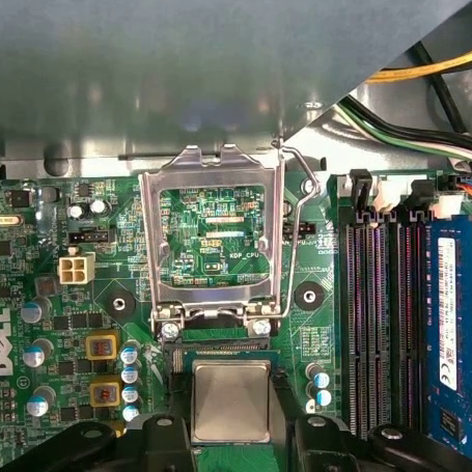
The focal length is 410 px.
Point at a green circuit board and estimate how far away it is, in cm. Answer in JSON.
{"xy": [32, 285], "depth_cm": 16.0}
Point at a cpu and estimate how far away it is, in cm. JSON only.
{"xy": [232, 399], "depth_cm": 15.5}
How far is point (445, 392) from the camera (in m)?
0.149
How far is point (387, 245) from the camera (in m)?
0.163
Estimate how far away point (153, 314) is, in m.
0.155
